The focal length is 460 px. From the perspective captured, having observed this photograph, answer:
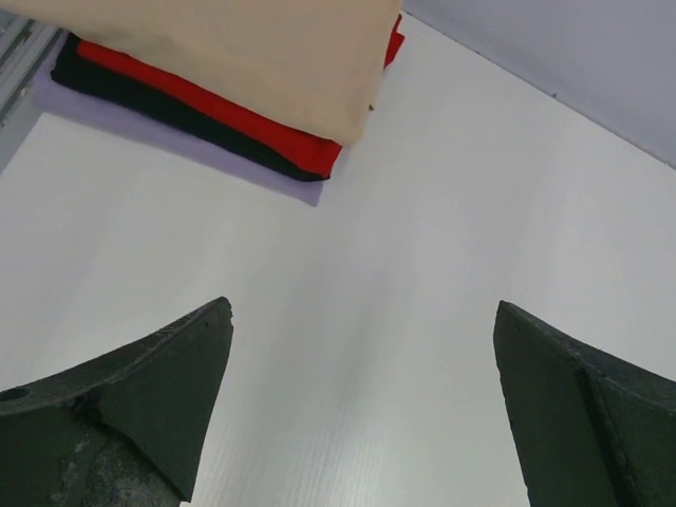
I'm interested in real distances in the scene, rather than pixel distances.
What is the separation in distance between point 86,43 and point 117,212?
0.13m

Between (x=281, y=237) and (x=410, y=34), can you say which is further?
(x=410, y=34)

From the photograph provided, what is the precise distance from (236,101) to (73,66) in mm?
133

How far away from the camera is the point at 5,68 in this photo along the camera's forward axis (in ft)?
1.33

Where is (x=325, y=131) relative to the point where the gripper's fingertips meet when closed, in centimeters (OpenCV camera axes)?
(-1.7, -11.5, 21.4)

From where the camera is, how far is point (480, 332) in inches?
17.84

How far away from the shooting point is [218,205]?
40.8 centimetres

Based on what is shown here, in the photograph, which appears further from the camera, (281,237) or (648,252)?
(648,252)

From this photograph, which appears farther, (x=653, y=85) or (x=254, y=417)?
(x=653, y=85)

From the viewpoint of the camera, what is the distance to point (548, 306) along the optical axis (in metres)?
0.49

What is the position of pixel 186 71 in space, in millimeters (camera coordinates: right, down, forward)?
(-113, -136, 348)

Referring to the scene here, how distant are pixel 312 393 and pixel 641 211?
50.4 cm

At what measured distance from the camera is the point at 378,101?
0.50 m

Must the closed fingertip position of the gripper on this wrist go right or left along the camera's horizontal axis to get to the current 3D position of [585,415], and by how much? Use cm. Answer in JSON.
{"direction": "right", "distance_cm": 4.0}

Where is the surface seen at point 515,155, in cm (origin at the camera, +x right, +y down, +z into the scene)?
(21.5, -11.8, 53.9)

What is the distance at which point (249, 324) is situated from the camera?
387 millimetres

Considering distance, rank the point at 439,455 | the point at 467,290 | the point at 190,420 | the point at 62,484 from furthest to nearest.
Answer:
the point at 467,290 > the point at 439,455 > the point at 190,420 > the point at 62,484

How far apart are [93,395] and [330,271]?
1.140ft

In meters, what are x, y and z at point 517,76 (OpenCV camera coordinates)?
(0.234, -0.231, 0.581)

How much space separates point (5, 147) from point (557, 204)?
0.55 m

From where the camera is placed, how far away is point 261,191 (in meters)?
0.42

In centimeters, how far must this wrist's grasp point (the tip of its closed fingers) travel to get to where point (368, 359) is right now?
27.3

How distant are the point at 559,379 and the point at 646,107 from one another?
2.110ft

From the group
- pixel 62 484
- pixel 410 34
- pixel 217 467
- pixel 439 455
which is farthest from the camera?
pixel 410 34

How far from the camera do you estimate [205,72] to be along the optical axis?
1.140 feet

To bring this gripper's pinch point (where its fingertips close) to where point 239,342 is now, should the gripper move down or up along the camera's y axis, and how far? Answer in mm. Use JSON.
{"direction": "down", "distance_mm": 55}

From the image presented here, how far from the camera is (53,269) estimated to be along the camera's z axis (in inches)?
13.97
